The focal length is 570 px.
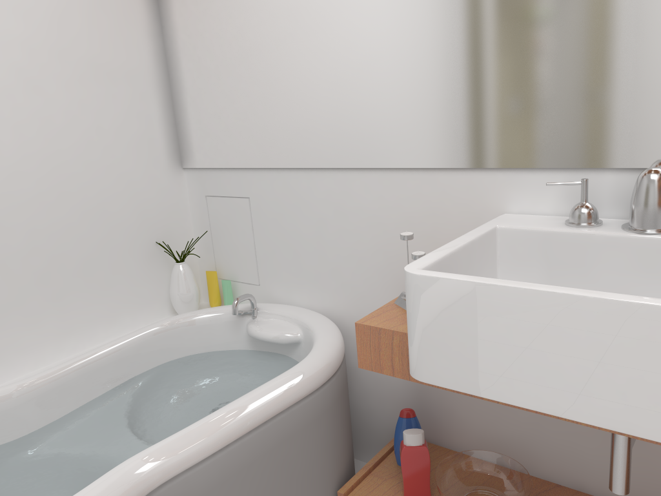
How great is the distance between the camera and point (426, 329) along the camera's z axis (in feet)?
3.49

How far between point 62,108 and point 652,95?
5.47ft

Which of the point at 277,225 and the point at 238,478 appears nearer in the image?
the point at 238,478

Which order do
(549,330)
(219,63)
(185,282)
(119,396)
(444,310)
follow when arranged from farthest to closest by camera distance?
(185,282) > (219,63) > (119,396) > (444,310) > (549,330)

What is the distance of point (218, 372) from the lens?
6.03 feet

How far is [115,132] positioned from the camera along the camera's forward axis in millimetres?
1989

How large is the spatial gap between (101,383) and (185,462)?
660mm

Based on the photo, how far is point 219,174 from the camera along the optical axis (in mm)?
2116

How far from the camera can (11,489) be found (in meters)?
1.33

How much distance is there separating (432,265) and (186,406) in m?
0.90

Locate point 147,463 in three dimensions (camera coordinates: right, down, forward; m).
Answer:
(-0.37, 0.44, 1.16)

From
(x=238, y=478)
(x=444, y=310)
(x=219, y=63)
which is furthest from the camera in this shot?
(x=219, y=63)

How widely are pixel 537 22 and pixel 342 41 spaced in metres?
0.56

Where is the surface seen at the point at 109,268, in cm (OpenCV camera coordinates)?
(-78, 7, 201)

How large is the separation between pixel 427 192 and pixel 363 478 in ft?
2.79

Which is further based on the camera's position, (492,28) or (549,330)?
(492,28)

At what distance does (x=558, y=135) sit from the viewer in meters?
1.35

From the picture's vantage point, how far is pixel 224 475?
130cm

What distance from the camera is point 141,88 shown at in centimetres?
205

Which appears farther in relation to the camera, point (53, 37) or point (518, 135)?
point (53, 37)

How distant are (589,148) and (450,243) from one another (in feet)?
1.35

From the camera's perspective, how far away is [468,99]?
1464 mm

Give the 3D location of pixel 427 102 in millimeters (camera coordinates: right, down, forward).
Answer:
(260, -390, 1534)
